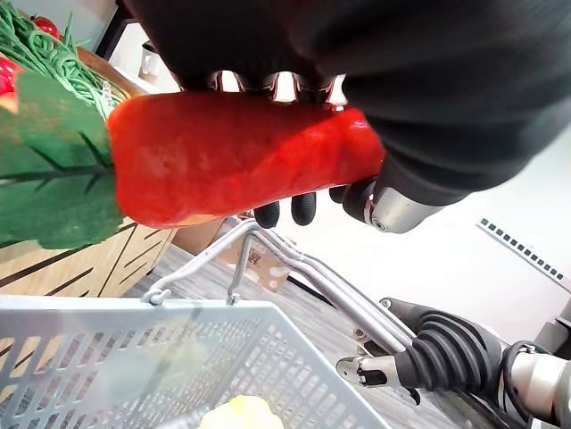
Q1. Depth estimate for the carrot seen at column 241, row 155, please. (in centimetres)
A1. Approximately 9.2 centimetres.

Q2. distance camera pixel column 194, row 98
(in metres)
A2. Estimated at 0.084 metres.

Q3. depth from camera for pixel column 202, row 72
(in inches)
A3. It's roughly 3.3 inches from the lens.

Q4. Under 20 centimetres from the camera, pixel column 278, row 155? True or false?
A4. true

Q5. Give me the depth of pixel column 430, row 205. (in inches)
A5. That's 3.6 inches.

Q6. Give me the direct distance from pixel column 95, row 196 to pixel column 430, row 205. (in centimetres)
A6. My estimate is 10.1 centimetres.

